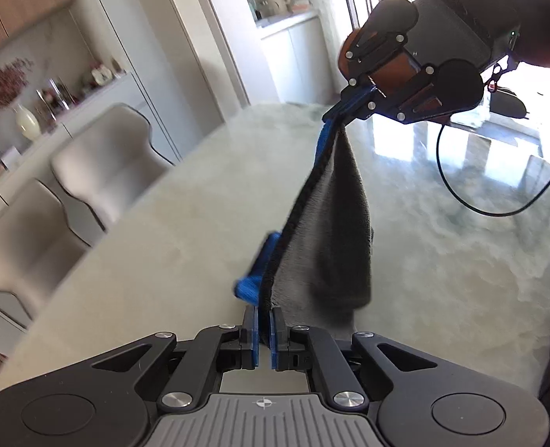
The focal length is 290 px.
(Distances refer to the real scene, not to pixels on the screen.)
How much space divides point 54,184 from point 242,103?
3.379ft

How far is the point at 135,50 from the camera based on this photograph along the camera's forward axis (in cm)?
109.4

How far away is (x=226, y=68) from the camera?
134.9 centimetres

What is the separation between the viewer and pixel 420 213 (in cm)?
43.4

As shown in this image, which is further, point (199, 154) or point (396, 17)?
point (199, 154)

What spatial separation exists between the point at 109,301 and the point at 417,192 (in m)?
0.59

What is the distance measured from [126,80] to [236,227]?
1109mm

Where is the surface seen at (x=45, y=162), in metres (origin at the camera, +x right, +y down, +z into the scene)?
(-0.960, -0.281, 0.937)

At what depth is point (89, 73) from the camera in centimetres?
114.6

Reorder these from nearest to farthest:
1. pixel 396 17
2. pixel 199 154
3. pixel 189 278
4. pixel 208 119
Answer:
pixel 396 17 → pixel 189 278 → pixel 199 154 → pixel 208 119

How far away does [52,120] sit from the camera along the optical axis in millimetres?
1040

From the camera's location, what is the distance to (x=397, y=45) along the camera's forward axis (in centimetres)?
20.8

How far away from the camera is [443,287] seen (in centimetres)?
34.0

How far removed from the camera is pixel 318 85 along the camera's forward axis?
7.084ft

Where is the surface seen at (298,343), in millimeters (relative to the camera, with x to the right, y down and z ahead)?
(9, 43, 99)

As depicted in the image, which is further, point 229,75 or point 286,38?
point 286,38

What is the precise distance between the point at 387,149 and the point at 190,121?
1.24 meters

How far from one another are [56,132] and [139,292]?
978mm

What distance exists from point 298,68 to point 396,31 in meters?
1.96

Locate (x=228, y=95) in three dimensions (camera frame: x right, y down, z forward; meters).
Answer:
(-0.251, -0.709, 1.499)

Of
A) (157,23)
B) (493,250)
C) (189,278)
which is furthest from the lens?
(157,23)

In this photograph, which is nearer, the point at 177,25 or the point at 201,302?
the point at 201,302

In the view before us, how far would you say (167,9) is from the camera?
111.9 centimetres
